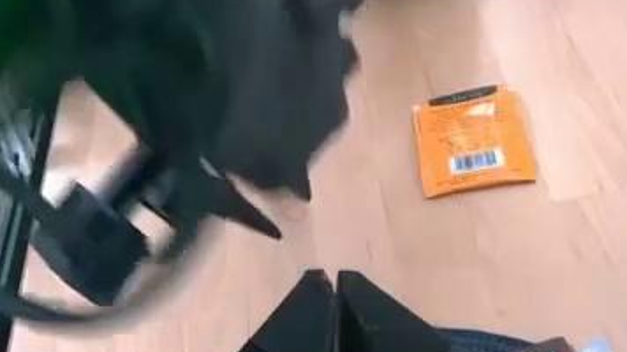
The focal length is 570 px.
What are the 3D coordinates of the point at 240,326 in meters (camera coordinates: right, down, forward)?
(-0.046, 0.093, 0.347)

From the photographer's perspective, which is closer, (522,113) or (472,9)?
(522,113)

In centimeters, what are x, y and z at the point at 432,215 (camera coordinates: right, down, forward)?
(7.1, 2.5, 35.1)

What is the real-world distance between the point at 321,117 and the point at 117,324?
9.93 inches

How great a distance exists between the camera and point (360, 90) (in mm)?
429

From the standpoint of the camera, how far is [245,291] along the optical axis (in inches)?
14.15

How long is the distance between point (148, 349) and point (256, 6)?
0.246 m

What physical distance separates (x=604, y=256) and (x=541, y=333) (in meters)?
0.055

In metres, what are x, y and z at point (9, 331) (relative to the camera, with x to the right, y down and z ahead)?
(-0.224, 0.115, 0.400)

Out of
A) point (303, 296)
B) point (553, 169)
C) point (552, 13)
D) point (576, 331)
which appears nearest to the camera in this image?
point (303, 296)

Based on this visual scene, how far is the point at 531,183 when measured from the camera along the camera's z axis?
0.344 metres

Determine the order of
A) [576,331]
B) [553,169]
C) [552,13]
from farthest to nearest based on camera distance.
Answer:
[552,13]
[553,169]
[576,331]

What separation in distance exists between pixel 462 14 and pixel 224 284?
265 millimetres

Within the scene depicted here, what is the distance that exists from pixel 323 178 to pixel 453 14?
0.165 meters

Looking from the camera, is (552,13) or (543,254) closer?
(543,254)

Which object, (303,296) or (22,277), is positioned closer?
(303,296)

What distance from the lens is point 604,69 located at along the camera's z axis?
0.375 metres

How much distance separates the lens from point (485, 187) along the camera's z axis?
0.351m

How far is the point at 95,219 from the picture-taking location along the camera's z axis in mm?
211

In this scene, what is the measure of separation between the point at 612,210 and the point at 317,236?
0.168m

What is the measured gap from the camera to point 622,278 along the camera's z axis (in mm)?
298

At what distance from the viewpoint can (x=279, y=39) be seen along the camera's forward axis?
0.636 ft

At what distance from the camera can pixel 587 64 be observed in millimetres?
381
